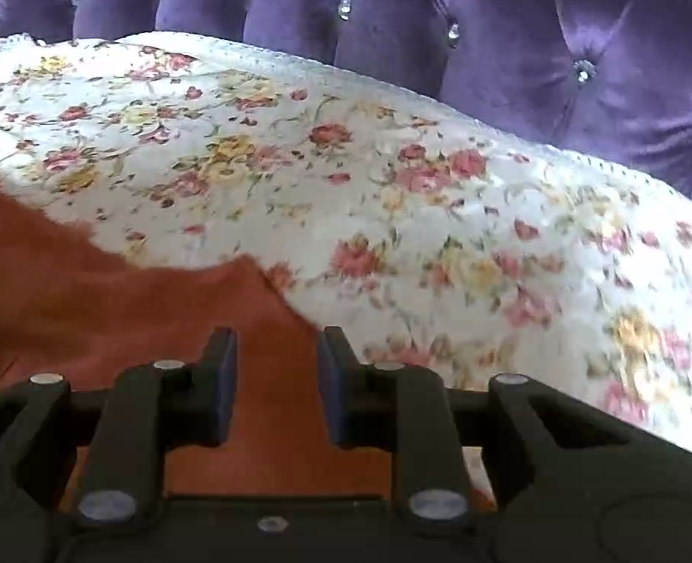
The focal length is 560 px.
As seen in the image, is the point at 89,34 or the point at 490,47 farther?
the point at 89,34

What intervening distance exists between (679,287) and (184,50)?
1.359 feet

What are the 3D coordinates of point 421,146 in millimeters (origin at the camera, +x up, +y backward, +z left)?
(83, -341, -48)

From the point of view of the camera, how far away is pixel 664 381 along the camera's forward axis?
223 millimetres

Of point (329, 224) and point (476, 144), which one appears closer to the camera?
point (329, 224)

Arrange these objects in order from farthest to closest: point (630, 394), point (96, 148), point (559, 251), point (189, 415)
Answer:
point (96, 148) → point (559, 251) → point (630, 394) → point (189, 415)

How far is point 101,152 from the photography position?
1.089ft

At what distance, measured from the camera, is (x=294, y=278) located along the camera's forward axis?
0.856 feet

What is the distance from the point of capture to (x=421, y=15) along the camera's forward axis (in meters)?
0.38

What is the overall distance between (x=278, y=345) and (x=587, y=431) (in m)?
0.14

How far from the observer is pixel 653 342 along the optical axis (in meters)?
0.24

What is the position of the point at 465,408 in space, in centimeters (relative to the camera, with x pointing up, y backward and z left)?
(-2.2, -9.5, -2.1)

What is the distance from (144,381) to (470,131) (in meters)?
0.31

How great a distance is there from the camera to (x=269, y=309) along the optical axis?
21.8cm

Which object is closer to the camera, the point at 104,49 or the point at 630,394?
the point at 630,394

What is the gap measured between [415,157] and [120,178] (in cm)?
17.9

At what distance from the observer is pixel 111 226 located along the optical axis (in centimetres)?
28.0

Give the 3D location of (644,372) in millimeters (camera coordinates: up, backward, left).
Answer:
(-44, -227, -136)

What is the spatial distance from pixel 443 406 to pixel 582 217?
0.808 ft

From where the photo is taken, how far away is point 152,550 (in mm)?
51

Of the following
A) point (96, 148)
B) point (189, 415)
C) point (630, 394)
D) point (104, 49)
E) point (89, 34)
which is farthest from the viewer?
point (89, 34)

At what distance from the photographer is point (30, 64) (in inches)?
17.22

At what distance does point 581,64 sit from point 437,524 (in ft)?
1.14
